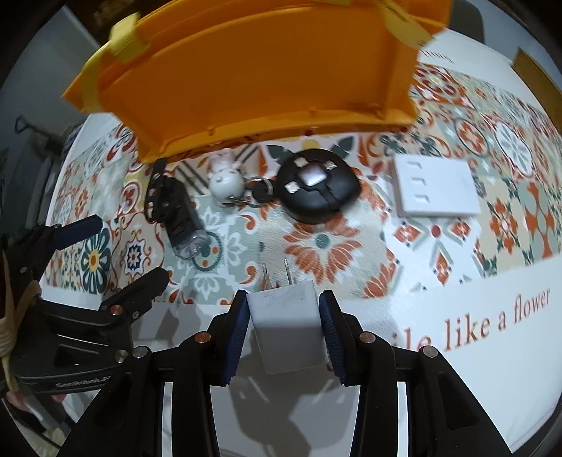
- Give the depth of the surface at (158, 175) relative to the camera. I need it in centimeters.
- 14.0 cm
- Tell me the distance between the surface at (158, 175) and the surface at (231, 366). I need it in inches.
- 5.6 in
